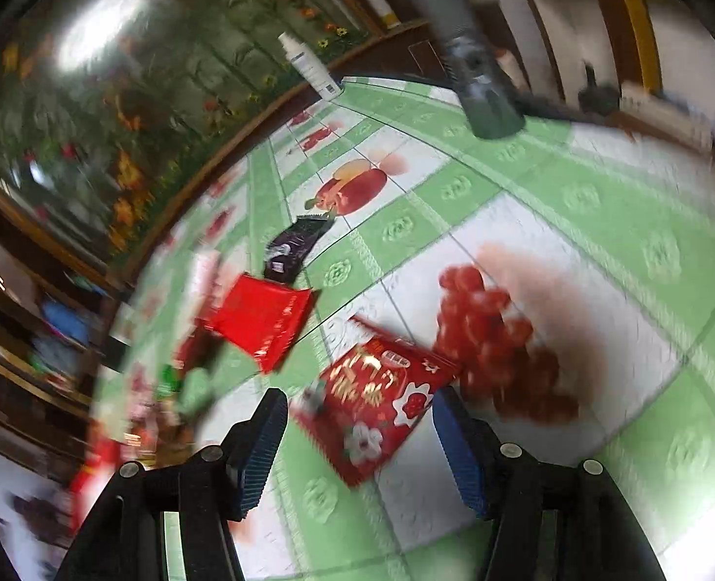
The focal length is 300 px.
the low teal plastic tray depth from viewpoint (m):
Not in the image.
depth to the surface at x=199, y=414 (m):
0.211
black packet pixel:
x=297, y=246
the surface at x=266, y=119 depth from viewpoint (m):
1.070
